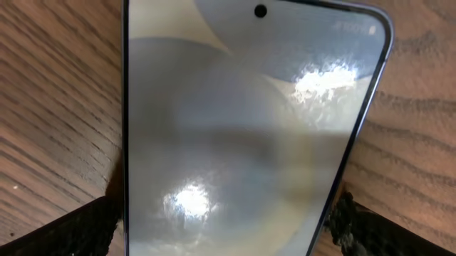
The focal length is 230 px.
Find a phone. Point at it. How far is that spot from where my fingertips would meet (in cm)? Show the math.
Where the fingertips would meet: at (226, 210), depth ≈ 9.5 cm
Phone: at (252, 72), depth ≈ 7.6 cm
Ahead = object depth − fingertip depth = 7.6 − 9.5 = -1.9 cm
Right of the fingertips ≈ 0.9 cm
Down from the fingertips ≈ -5.2 cm
Straight-line distance = √(ahead² + right² + down²) = √((-1.9)² + 0.9² + (-5.2)²) = 5.6 cm
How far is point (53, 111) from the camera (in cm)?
8.2
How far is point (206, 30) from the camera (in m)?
0.07
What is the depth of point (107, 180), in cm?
9.3
